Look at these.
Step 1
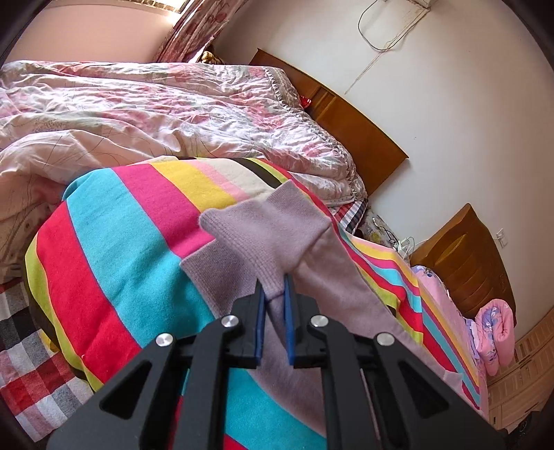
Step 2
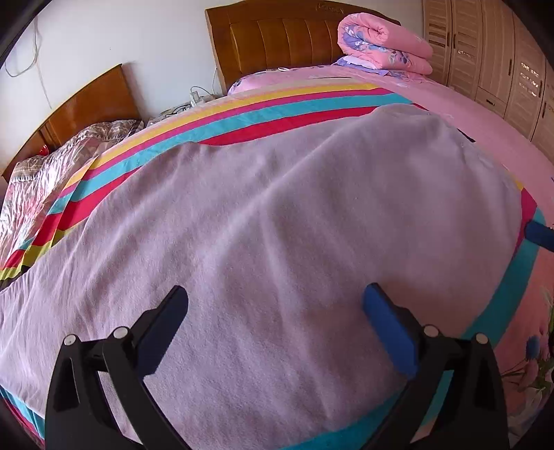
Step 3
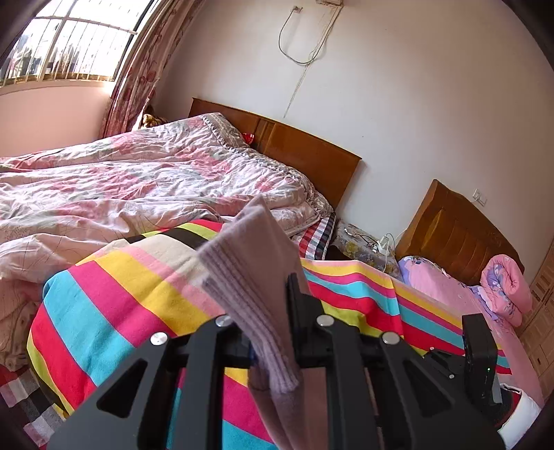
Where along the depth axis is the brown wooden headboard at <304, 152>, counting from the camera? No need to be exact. 1.5 meters.
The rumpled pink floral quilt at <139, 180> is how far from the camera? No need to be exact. 0.8 meters.
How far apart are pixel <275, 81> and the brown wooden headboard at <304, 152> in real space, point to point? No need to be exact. 0.7 meters.
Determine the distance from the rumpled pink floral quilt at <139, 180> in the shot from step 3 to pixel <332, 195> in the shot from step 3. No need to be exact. 1.3 meters.
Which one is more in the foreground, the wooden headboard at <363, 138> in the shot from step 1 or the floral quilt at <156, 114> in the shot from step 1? The floral quilt.
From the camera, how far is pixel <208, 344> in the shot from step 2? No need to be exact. 0.1 meters.
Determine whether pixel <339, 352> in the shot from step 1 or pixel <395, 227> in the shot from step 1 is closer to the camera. Pixel <339, 352> in the shot from step 1.
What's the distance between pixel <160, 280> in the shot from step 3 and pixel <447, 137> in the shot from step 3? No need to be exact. 2.0 meters.
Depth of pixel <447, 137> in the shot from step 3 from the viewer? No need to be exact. 1.2 meters.
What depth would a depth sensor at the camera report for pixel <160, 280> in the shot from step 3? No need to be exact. 0.2 meters.
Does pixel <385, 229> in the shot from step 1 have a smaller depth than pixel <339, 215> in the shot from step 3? Yes.
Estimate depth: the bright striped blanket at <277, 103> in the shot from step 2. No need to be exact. 0.3 meters.
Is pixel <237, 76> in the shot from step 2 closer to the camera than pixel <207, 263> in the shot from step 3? No.
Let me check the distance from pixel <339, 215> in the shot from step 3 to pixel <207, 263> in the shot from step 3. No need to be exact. 1.7 meters.
